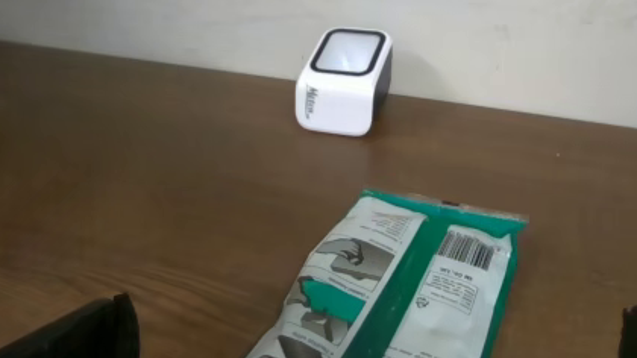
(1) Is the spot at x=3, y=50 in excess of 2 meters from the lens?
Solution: no
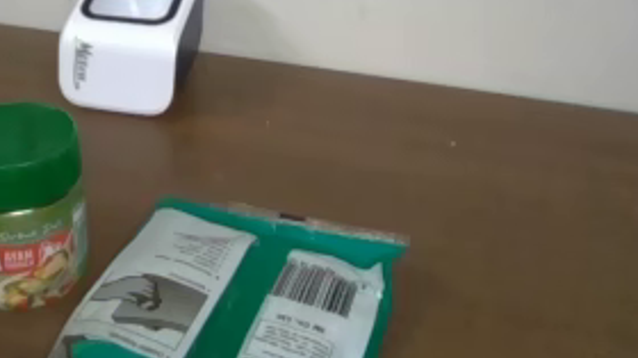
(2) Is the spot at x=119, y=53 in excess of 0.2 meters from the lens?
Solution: yes
